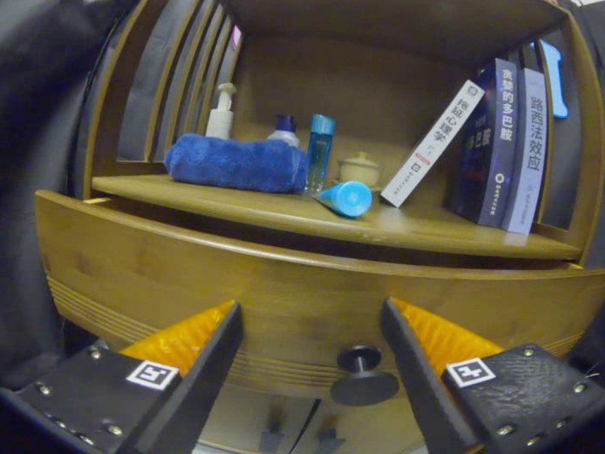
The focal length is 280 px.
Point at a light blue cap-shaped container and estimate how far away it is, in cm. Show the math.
Position in the image: (346, 199)
Endpoints: (333, 186), (367, 211)
Size in pixels = sqrt((367 - 333)^2 + (211 - 186)^2) = 42 px
Physical size ≈ 3.7 cm
Depth = focal length * physical size / size in pixels = 280 * 3.7 / 42 = 24.7 cm
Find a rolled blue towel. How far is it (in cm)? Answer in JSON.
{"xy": [236, 163], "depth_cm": 29.7}
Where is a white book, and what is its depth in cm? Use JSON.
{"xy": [433, 142], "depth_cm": 36.5}
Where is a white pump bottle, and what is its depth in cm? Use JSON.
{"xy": [222, 112], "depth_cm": 44.4}
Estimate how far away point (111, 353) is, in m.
0.064
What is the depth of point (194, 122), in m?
0.405
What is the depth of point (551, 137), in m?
0.283
